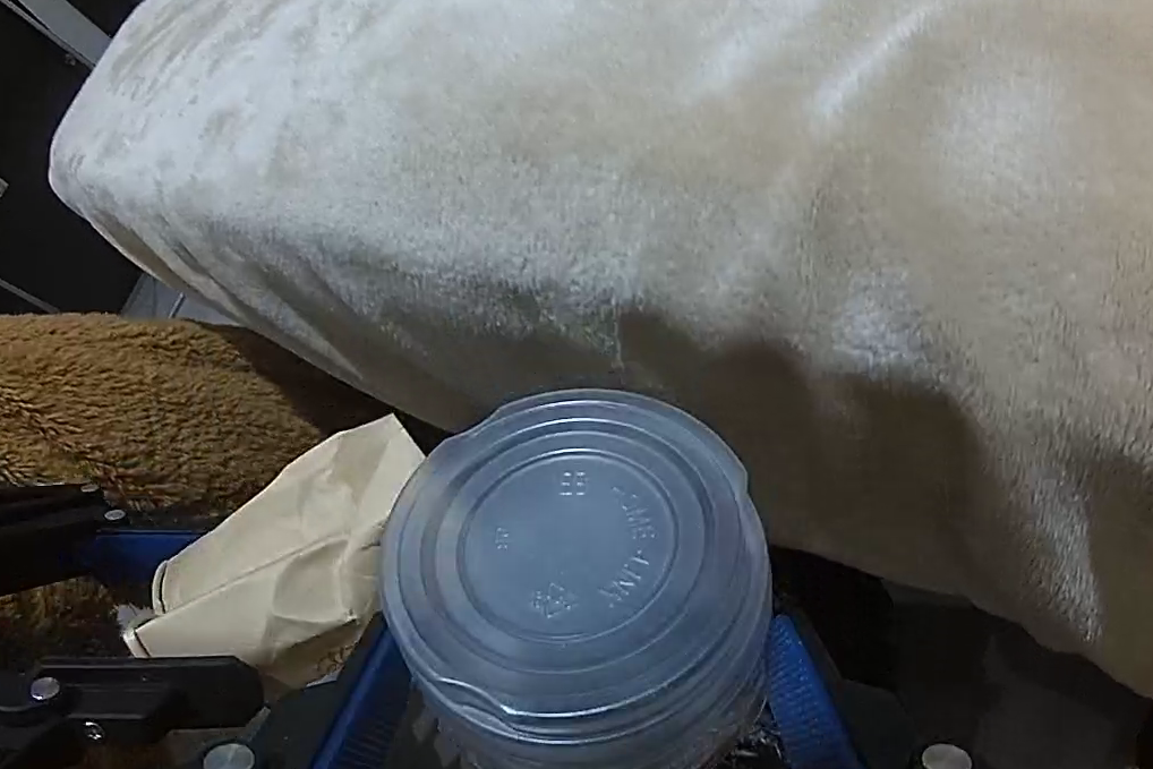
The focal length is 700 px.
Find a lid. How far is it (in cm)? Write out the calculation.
Pixel: (574, 554)
Edge pixels: (404, 652), (744, 478)
Span in pixels = √((744 - 404)² + (652 - 478)²) = 382 px
Real span ≈ 5.6 cm
Depth = focal length × real span / span in pixels = 700 × 5.6 / 382 = 10.3 cm
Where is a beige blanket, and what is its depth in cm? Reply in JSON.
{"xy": [1015, 125], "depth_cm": 9.0}
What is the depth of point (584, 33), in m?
0.14
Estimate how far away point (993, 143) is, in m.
0.09
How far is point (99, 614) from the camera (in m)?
0.24
